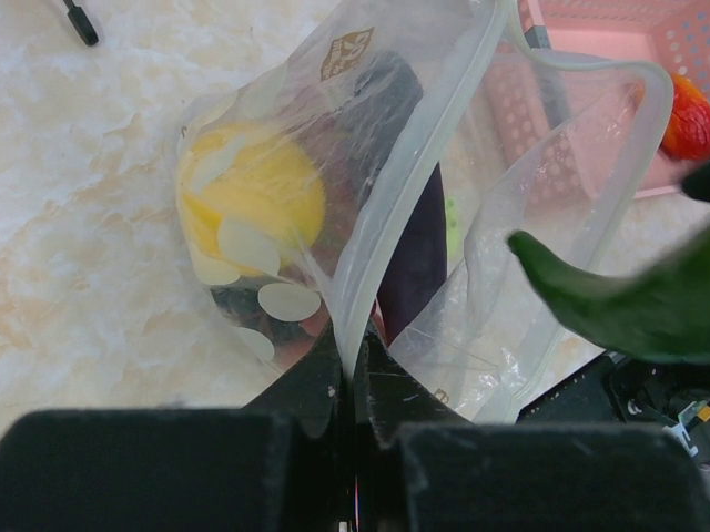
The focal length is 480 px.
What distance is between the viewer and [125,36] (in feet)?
1.07

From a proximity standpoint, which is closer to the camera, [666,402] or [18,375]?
[18,375]

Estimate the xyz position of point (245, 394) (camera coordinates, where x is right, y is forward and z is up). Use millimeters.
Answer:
(-72, 315, -84)

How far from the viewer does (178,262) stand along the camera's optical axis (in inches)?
12.31

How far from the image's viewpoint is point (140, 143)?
317mm

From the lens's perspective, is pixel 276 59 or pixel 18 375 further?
pixel 276 59

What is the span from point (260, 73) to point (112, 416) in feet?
1.20

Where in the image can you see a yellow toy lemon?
(255, 205)

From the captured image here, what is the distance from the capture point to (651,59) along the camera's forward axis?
1.809ft

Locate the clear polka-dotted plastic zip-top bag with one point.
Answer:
(261, 299)

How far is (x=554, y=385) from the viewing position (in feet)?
1.36

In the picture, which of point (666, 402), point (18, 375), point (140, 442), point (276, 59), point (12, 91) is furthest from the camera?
point (666, 402)

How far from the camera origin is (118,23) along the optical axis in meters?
0.33

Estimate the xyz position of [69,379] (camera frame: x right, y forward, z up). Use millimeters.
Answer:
(-168, 277, -67)

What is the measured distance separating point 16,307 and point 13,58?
15.8 cm

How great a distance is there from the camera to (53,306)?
11.05 inches

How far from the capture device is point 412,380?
94mm

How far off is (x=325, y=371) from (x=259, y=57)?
0.33 meters

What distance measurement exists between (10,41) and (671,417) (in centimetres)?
60.7
